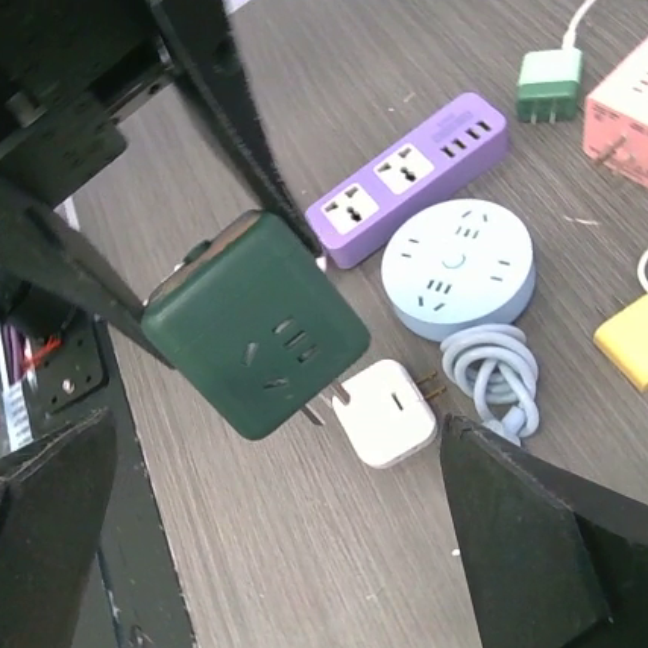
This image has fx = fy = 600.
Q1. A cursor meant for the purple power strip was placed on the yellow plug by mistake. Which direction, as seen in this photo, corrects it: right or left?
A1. left

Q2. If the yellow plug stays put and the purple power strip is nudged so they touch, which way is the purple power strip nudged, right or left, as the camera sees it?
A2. right

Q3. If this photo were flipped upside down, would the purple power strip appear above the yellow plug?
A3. no

